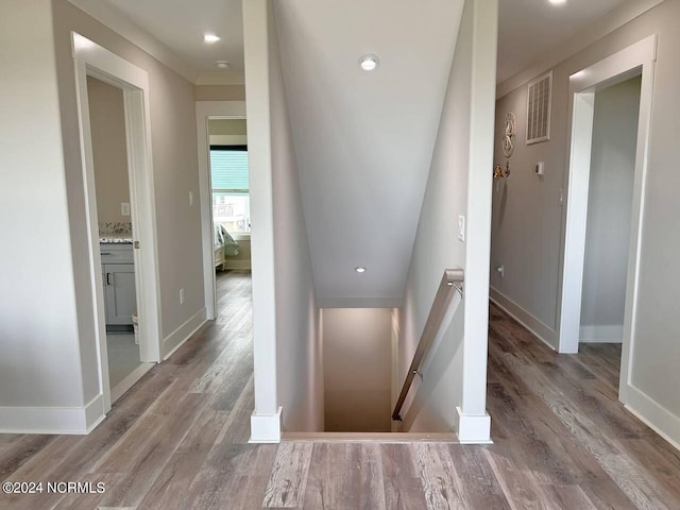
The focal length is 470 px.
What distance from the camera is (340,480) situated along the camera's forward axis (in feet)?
6.82

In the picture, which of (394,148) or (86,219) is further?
(394,148)

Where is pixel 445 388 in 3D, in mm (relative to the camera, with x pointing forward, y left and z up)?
(2855, -645, -813)

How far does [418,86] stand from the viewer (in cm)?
270

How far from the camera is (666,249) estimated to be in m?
2.48

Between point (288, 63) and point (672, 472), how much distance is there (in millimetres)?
2774

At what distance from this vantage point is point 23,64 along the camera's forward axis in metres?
2.29

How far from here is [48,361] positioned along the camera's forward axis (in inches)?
98.7

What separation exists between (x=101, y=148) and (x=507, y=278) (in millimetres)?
4213

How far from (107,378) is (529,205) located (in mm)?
3716

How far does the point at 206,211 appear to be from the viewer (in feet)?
15.2

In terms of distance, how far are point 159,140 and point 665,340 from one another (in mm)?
3593

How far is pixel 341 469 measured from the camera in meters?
2.17

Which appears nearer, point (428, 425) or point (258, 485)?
point (258, 485)

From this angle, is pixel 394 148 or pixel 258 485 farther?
pixel 394 148

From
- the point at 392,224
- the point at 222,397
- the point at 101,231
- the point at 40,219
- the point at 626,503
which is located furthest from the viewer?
the point at 101,231

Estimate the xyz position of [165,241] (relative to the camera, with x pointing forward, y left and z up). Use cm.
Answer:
(368, 137, 10)

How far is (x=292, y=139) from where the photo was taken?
3.02 m

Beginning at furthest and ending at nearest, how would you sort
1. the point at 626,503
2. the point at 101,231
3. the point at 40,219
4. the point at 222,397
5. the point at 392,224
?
the point at 101,231 > the point at 392,224 > the point at 222,397 > the point at 40,219 > the point at 626,503

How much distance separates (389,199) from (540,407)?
1.71 meters

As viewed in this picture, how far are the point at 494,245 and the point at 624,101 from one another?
2.06 meters

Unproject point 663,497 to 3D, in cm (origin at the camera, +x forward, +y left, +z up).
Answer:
(196, -136, -102)

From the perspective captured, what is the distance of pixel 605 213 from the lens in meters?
3.83
